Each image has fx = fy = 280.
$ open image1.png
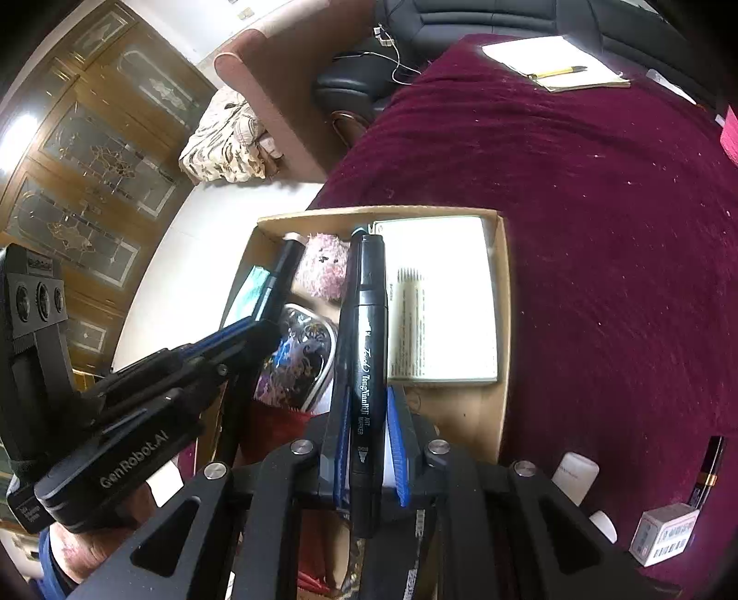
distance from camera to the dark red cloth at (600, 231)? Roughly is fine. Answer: ~16 centimetres.
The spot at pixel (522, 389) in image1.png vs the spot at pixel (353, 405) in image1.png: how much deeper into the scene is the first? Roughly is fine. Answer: ~4 centimetres.
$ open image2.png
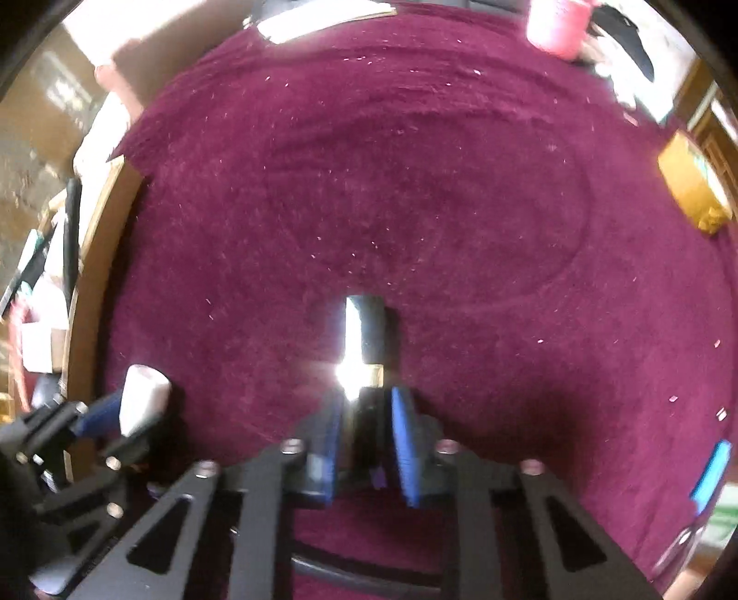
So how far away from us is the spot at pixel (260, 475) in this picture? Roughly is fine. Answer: ~7 centimetres.
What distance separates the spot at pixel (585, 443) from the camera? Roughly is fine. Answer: ~11 centimetres.
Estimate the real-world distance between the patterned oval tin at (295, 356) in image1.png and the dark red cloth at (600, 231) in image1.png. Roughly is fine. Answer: ~25 centimetres.
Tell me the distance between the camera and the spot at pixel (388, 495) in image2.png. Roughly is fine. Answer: ~12 centimetres.
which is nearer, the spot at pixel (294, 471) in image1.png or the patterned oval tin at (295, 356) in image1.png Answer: The spot at pixel (294, 471) in image1.png.
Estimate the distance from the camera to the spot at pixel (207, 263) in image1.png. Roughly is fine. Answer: ~166 centimetres.
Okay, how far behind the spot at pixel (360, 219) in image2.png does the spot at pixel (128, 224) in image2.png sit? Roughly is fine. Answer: ~3 centimetres.
